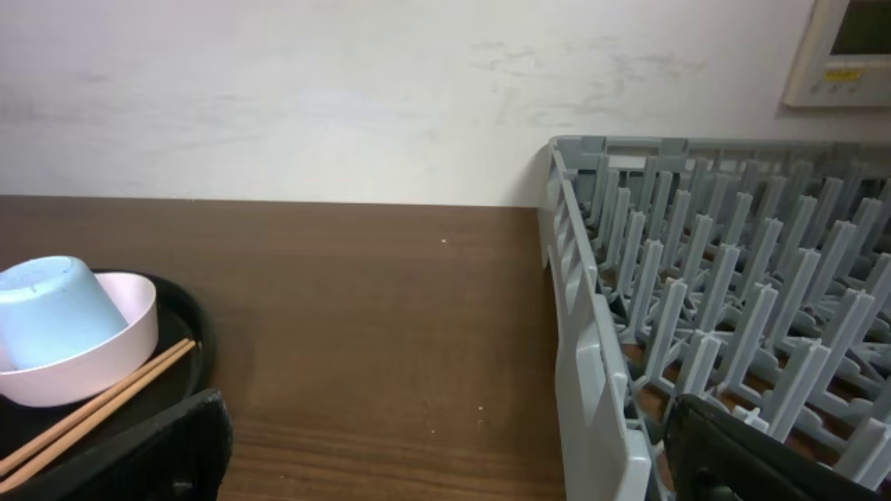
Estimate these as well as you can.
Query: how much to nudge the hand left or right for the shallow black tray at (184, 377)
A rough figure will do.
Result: Relative to the jaws, the side-to-side position of the shallow black tray at (184, 377) is 20 cm left.
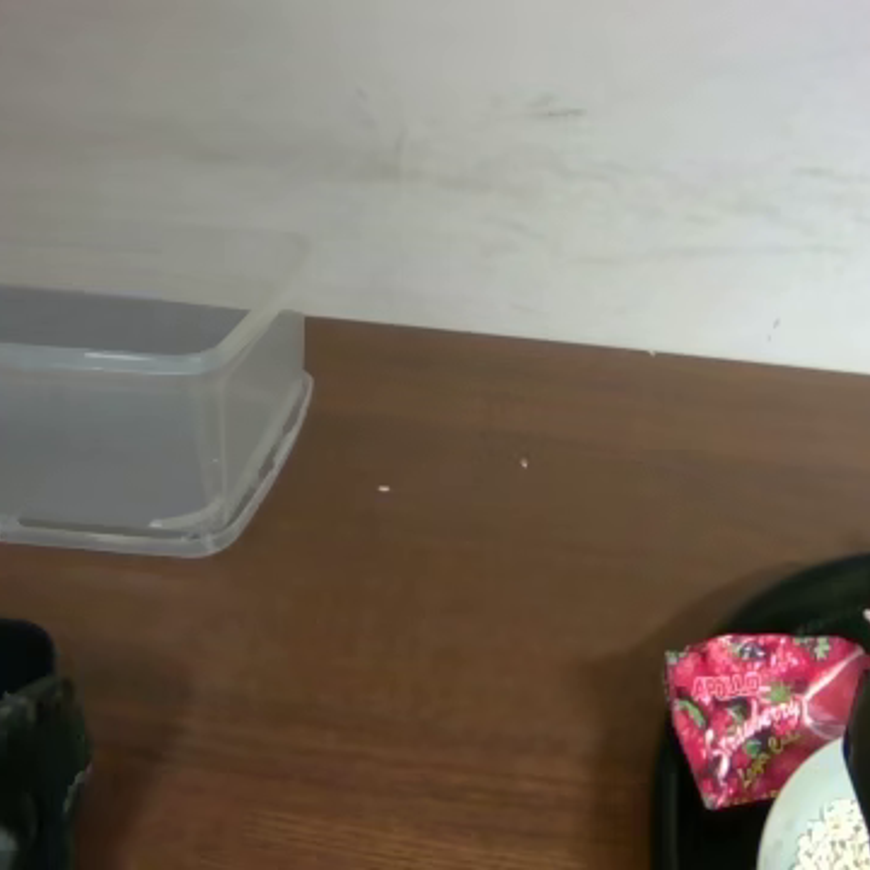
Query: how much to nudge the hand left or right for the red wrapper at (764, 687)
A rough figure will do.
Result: Relative to the jaws, the side-to-side position of the red wrapper at (764, 687) is 11 cm right.
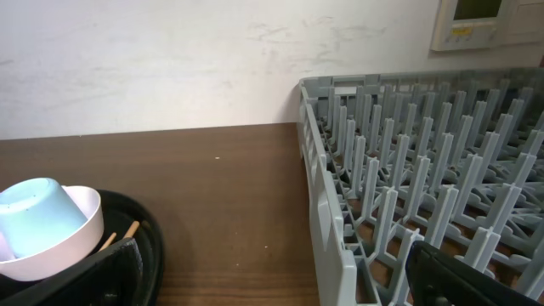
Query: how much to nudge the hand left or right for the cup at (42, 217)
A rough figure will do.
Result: Relative to the jaws, the side-to-side position of the cup at (42, 217) is 24 cm left.
